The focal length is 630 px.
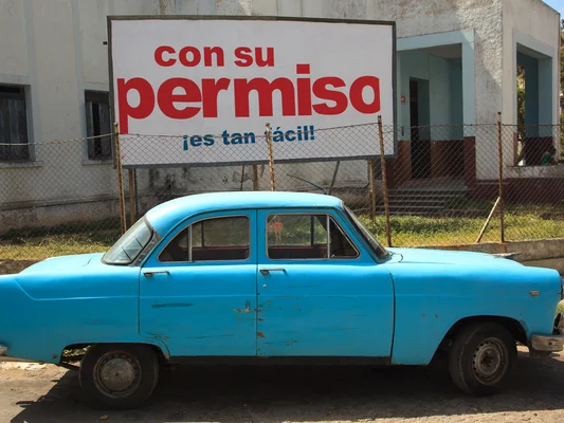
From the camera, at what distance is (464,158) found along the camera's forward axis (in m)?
16.0

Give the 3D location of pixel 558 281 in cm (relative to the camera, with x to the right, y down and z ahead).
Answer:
(211, 54, 479)

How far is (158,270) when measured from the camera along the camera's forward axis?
4.57 m

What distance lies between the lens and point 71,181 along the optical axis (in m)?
14.4

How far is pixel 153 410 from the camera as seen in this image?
15.2ft

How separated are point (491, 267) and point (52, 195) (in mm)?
11425

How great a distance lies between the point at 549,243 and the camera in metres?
9.30

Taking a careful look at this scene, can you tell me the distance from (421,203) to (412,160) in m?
3.01

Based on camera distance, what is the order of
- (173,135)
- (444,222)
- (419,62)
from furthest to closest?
1. (419,62)
2. (444,222)
3. (173,135)

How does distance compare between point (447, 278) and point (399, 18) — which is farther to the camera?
point (399, 18)

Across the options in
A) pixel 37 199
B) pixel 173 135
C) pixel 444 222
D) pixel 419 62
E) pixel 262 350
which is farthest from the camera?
pixel 419 62

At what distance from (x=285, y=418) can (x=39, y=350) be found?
183 cm

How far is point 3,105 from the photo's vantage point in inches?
529

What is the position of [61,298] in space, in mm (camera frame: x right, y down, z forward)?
(-1579, 626, 4487)

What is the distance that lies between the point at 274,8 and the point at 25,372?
11.6 metres

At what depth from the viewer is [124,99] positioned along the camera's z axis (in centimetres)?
1004

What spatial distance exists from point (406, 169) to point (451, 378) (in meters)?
11.8

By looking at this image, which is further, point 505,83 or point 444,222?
point 505,83

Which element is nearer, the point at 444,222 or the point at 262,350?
the point at 262,350

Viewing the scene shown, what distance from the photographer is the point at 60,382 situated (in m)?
5.38

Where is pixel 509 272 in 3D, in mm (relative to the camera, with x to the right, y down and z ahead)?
(1732, 463, 4784)

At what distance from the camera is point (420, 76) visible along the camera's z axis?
17727 mm

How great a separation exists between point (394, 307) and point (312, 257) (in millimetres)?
702
